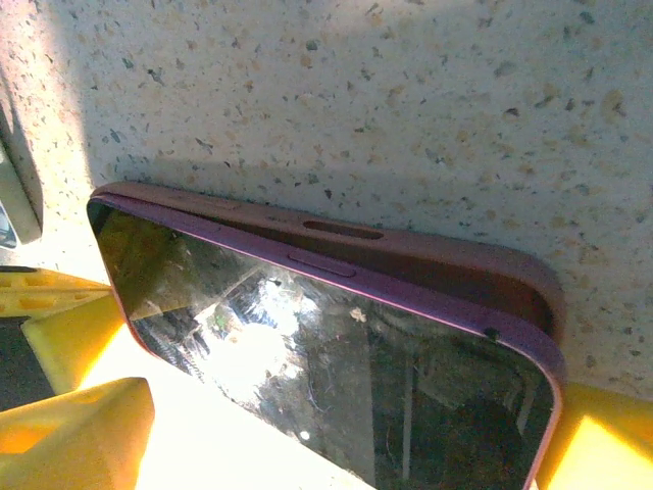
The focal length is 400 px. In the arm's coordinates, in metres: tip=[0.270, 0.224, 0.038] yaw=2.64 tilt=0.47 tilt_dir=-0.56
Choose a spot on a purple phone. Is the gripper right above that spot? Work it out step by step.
Purple phone: at (418, 387)
Where the gripper would land: (349, 374)
Gap right in the picture ≈ 0.018 m
Gap up in the picture ≈ 0.005 m (measured parallel to the ground, though from here the point appears below the landing spot)
Picture right, in the arm's axes = (cos(yaw), sin(yaw)) = (cos(2.64), sin(2.64)) = (-0.877, 0.481)
Picture up, in the arm's axes = (-sin(yaw), cos(yaw)) = (-0.481, -0.877)
Move = gap right * picture right + gap up * picture up = 0.018 * (-0.877, 0.481) + 0.005 * (-0.481, -0.877) = (-0.018, 0.004) m
Target = tip + move = (0.270, 0.224) + (-0.018, 0.004) = (0.252, 0.228) m
Distance to move = sqrt((-0.018)^2 + 0.004^2) = 0.018 m
Lined up (within 0.02 m)? 0.018 < 0.02, so yes
